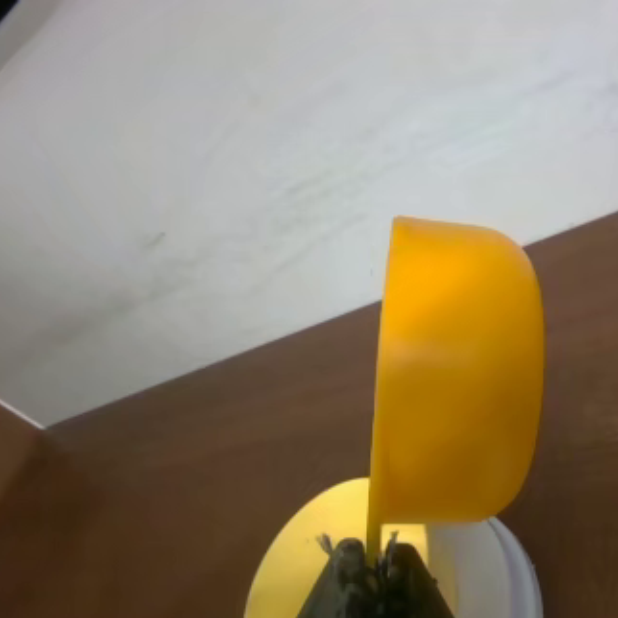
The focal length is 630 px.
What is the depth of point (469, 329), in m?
0.096
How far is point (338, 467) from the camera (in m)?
0.512
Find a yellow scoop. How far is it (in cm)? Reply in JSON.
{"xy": [459, 346], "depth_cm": 9.5}
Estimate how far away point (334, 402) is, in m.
0.576
